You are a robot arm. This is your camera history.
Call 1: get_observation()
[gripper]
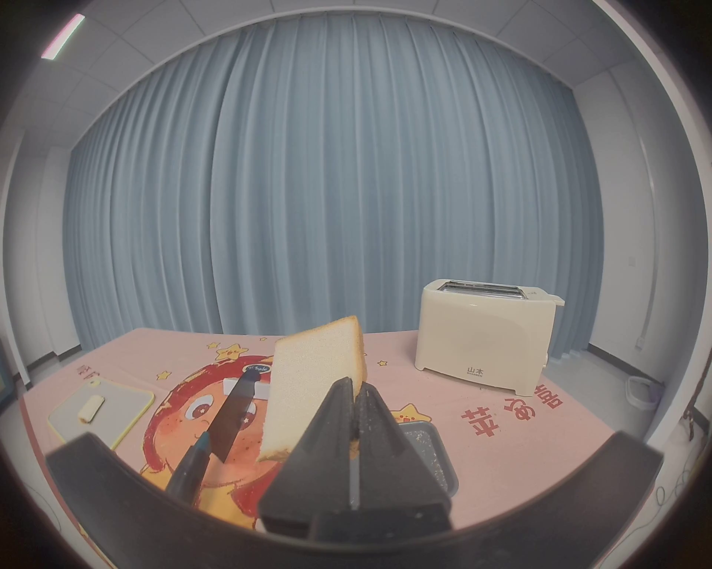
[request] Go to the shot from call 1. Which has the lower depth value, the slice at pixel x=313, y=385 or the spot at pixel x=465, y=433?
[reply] The slice at pixel x=313, y=385 is the nearer one.
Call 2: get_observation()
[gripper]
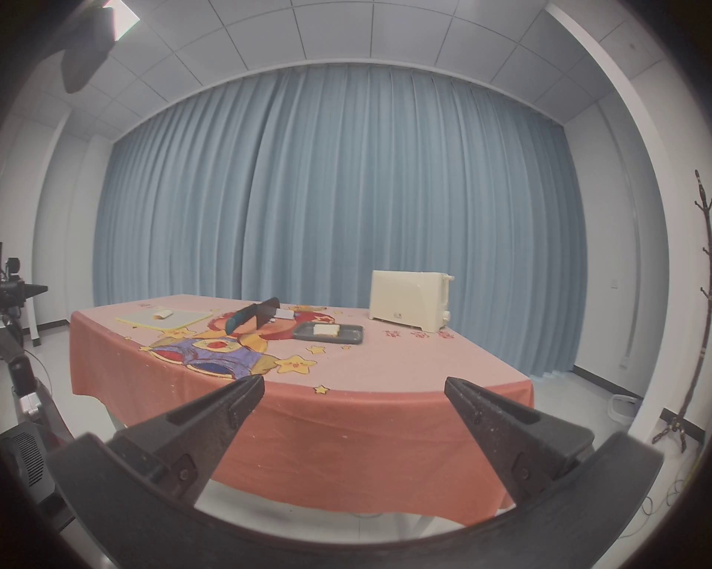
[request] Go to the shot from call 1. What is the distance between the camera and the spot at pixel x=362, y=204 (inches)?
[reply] Looks like 35.9 in.
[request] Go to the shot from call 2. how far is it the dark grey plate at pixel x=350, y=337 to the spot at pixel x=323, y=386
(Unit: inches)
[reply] Close to 6.8 in.
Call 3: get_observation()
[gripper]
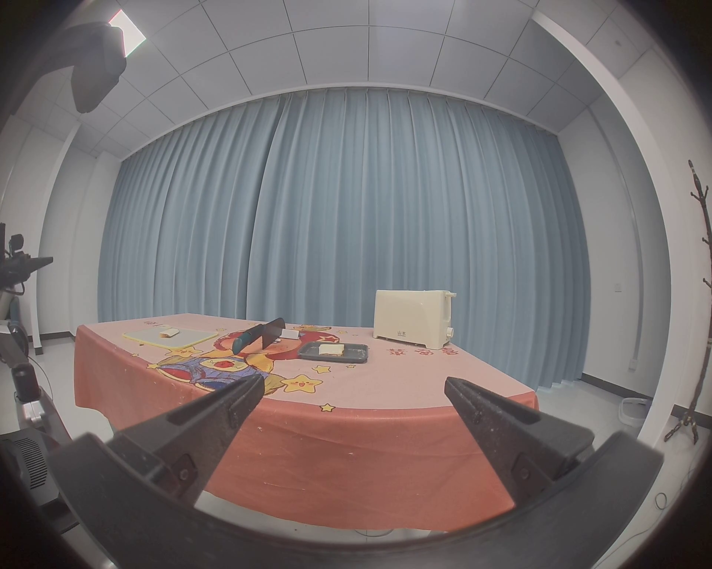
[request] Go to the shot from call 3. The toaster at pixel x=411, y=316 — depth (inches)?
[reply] The camera is 20.8 in from the toaster at pixel x=411, y=316.
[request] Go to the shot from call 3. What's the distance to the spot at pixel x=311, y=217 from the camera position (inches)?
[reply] It's 52.1 in away.
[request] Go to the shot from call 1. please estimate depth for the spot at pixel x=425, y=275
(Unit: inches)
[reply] It's 40.1 in away.
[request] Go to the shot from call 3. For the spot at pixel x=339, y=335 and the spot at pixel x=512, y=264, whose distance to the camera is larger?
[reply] The spot at pixel x=512, y=264, it's more distant.
